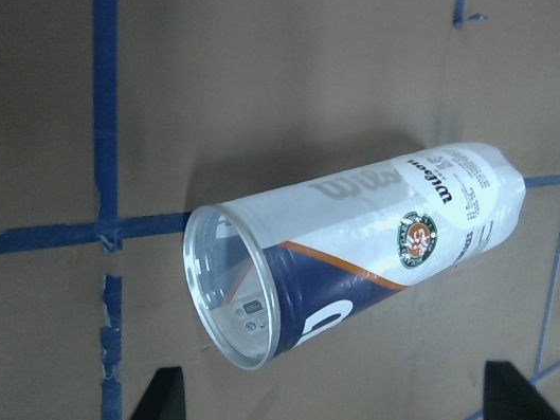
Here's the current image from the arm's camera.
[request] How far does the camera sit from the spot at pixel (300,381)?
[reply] 12.8 in
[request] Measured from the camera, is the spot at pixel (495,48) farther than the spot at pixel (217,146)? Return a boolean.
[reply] true
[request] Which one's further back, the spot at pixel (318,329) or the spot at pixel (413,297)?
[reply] the spot at pixel (413,297)
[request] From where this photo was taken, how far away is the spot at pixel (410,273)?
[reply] 9.8 in
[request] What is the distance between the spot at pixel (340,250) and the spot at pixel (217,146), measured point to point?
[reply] 3.3 in
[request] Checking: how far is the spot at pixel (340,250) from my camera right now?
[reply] 8.6 in
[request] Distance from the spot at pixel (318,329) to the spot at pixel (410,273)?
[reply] 2.4 in
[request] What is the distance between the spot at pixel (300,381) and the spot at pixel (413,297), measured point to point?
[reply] 4.5 in
